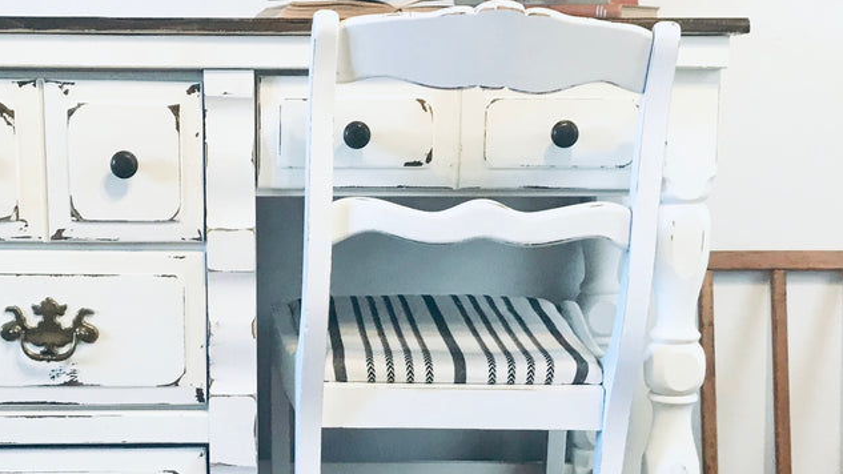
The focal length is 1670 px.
Range to the black and white striped seat cushion?
Answer:
192 centimetres
What's the as-the-crow-flies distance from the white distressed desk located at (147,320) to the black and white striped seat cushion located at (460,340)?
Answer:
36 centimetres
Give the 3D distance separating the wooden desk top located at (139,21) and the white wooden chair located at (486,320).
Answer:
54 centimetres
Work out how far the desk leg located at (670,449) is from the camera's viewpoint.
Answer:
193 centimetres
